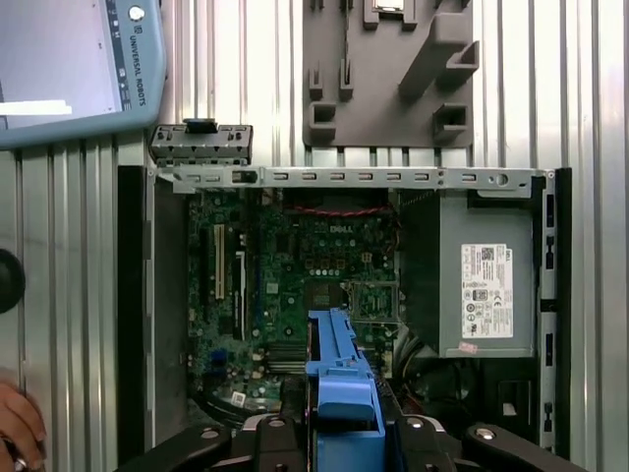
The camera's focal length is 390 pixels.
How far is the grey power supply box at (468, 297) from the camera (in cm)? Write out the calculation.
True size ≈ 13.3 cm
Opposite edges: (467, 194), (469, 356)
Size in the image = sqrt((469 - 467)^2 + (356 - 194)^2) = 162 px
Distance from the camera = focal length * true size / size in the image = 390 * 13.3 / 162 = 32.0 cm
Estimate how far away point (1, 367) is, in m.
0.475
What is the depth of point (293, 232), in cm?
45.8
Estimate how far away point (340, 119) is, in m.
0.468
